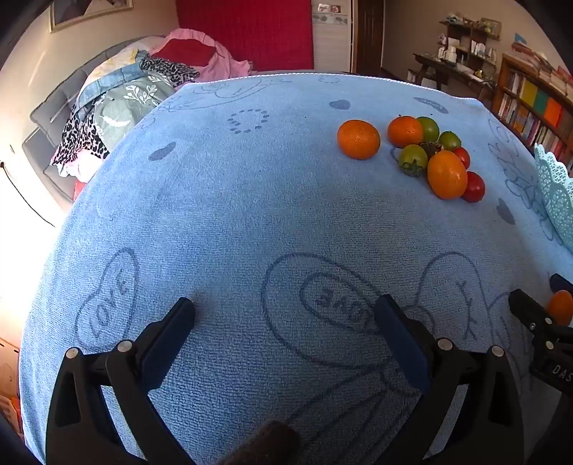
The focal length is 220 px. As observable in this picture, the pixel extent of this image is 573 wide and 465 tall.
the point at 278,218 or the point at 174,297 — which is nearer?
the point at 174,297

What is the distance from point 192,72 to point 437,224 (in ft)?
4.39

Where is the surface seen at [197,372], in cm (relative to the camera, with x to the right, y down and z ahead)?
(-4.4, 6.8, 8.9)

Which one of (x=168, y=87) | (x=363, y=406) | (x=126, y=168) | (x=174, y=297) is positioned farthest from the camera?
(x=168, y=87)

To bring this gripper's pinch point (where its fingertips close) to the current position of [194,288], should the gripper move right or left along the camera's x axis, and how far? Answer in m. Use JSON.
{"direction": "left", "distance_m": 0.051}

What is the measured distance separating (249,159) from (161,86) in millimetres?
942

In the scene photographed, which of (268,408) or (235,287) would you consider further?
(235,287)

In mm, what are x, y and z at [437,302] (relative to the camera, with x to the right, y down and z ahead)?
(93, 41, 106)

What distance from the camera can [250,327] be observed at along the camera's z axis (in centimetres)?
10.5

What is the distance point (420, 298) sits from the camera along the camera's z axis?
0.358ft

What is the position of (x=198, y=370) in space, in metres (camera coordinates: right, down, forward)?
(-0.043, 0.068, 0.090)

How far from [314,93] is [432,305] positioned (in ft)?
1.06

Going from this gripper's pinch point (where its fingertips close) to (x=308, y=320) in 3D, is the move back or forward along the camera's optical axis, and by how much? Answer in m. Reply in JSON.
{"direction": "back", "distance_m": 0.024}

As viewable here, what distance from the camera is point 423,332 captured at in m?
0.07

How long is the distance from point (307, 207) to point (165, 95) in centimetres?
96.3

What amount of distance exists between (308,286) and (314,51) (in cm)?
338.4

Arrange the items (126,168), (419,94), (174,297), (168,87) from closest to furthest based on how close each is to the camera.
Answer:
1. (174,297)
2. (126,168)
3. (419,94)
4. (168,87)

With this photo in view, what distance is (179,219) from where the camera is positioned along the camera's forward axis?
14.8cm

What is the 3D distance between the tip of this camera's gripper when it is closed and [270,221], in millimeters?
47

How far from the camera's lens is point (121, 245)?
0.14 metres

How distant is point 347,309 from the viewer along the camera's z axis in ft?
0.36

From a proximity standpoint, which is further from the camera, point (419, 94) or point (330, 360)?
point (419, 94)

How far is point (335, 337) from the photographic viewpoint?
0.10 m

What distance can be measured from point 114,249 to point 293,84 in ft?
1.20

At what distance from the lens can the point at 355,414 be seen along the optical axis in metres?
0.08

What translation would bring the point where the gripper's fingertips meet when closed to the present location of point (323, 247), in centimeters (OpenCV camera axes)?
(2.4, -2.8, 0.1)

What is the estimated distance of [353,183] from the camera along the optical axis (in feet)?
0.54
